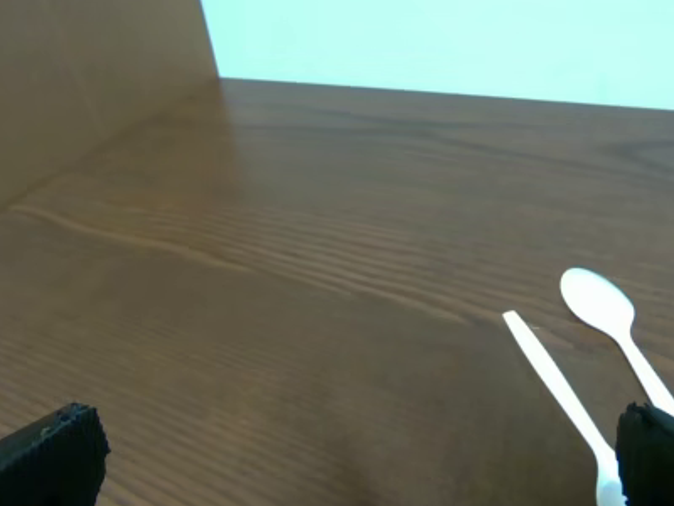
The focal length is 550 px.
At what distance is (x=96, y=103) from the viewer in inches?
23.53

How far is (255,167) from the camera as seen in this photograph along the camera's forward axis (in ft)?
1.745

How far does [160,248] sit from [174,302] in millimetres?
71

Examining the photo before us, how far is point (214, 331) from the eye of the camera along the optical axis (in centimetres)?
35.6

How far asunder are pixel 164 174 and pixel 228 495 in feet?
1.171

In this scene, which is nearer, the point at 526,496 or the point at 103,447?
the point at 103,447

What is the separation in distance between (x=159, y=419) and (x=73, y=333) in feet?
0.357

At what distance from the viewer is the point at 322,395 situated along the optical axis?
304 millimetres

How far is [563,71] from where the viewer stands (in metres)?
0.552

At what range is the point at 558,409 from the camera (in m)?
0.277

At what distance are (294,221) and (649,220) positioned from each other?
0.883ft

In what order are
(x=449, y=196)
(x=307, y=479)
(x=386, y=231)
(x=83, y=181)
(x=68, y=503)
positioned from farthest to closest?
(x=83, y=181) > (x=449, y=196) > (x=386, y=231) > (x=307, y=479) > (x=68, y=503)

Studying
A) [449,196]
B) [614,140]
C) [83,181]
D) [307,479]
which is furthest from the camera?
[83,181]

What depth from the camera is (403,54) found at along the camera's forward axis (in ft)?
2.028

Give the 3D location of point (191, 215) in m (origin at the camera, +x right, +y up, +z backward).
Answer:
(-0.125, 0.033, -0.476)

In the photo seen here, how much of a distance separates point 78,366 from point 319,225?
0.646ft

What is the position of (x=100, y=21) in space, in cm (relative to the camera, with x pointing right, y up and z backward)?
(-25.0, 24.4, -57.7)

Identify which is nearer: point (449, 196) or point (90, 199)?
point (449, 196)

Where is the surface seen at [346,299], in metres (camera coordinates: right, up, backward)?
(0.006, -0.031, -0.364)

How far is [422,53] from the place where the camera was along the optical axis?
0.609 meters

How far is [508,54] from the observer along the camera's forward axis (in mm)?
567

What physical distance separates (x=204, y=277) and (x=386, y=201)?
0.520ft

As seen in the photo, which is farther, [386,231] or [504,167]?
[504,167]
